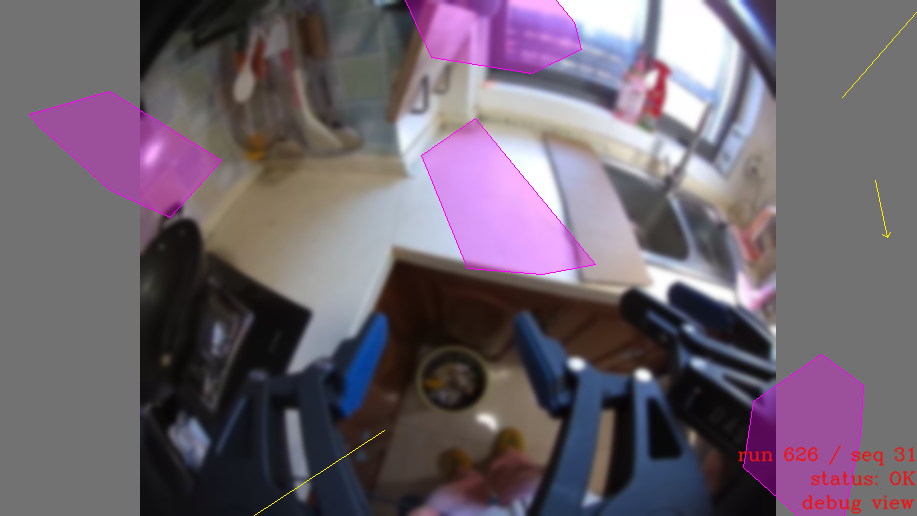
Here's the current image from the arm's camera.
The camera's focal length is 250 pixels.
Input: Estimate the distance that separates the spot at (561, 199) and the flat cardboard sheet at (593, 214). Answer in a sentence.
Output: From the spot at (561, 199) to the flat cardboard sheet at (593, 214) it is 3.4 in.
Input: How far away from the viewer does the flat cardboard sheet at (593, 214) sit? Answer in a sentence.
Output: Measured from the camera, the flat cardboard sheet at (593, 214) is 19.7 in away.
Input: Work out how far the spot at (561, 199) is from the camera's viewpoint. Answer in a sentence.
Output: The estimated depth of the spot at (561, 199) from the camera is 21.0 in.
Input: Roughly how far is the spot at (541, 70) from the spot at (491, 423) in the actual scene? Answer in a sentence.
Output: Taking depth into account, the spot at (541, 70) and the spot at (491, 423) are 60.0 in apart.
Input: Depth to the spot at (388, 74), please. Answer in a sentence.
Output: The range from the camera to the spot at (388, 74) is 14.3 in.
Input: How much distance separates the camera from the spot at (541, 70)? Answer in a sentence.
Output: The distance between the camera and the spot at (541, 70) comes out to 28.6 in.
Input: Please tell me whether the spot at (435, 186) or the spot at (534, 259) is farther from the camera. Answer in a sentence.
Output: For the spot at (435, 186) versus the spot at (534, 259), the deeper object is the spot at (435, 186).
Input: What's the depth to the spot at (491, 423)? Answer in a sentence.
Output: The camera depth at the spot at (491, 423) is 36.0 in.
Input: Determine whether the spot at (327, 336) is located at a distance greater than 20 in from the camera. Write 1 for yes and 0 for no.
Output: 0
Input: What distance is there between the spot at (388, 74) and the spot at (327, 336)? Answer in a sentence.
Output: As the crow flies, the spot at (388, 74) to the spot at (327, 336) is 18.7 in.
